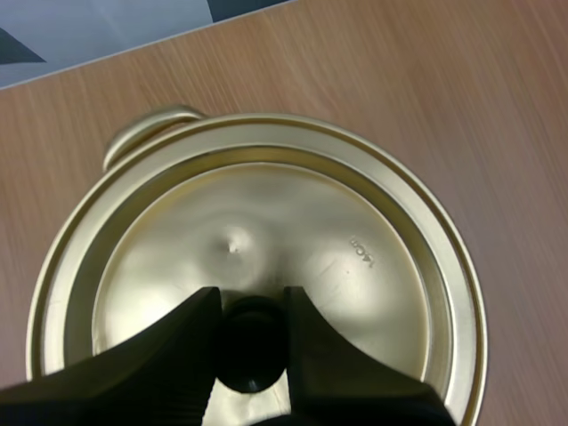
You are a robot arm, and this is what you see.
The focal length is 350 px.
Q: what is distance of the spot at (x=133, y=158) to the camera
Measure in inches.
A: Its depth is about 5.5 inches.
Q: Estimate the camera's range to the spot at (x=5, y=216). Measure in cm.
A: 22.5 centimetres or so.
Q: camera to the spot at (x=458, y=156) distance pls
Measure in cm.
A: I'd estimate 23.1 centimetres.
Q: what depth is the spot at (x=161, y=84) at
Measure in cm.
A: About 23.5 centimetres from the camera.
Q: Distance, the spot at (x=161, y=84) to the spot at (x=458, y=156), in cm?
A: ~20.7 centimetres
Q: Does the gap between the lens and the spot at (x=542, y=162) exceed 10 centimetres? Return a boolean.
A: True
